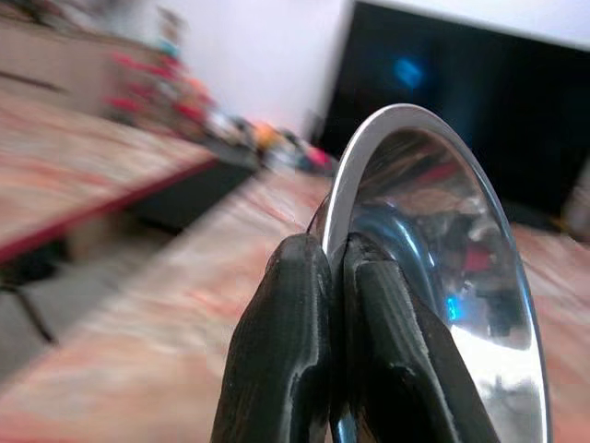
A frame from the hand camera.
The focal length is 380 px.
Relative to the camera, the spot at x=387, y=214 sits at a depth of 7.1 inches.
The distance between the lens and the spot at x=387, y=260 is 3.1 inches.
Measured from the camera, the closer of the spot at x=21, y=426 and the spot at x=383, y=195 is the spot at x=383, y=195.
